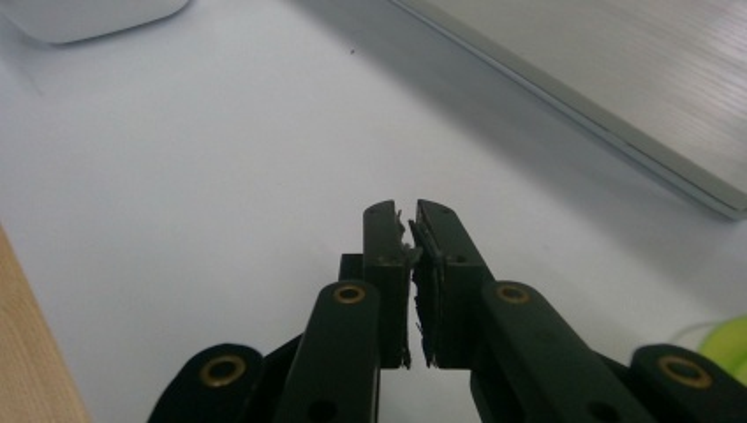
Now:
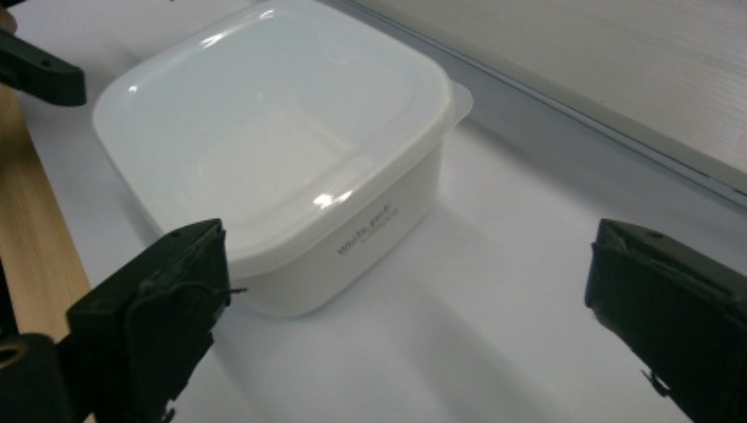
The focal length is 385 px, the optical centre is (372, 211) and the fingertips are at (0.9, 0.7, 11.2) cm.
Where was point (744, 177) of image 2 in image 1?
[640, 134]
